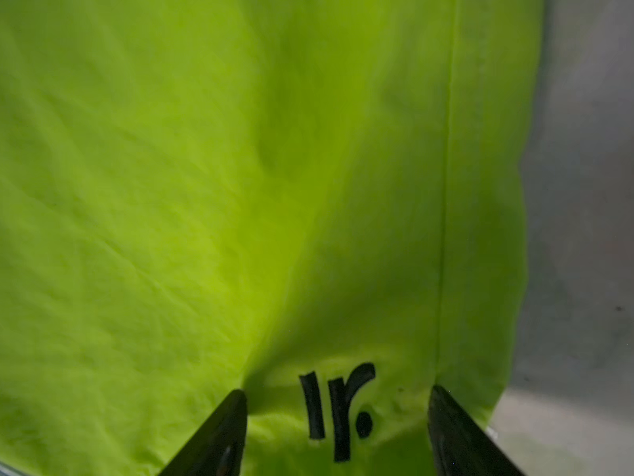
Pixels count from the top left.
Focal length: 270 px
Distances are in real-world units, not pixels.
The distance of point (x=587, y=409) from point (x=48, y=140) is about 20.3 cm.
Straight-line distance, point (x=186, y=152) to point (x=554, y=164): 11.0 cm.
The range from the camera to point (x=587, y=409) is 8.9 cm.
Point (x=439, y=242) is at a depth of 8.5 cm.
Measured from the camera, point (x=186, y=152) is 8.8 cm away.
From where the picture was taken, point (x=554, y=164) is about 7.4 cm away.
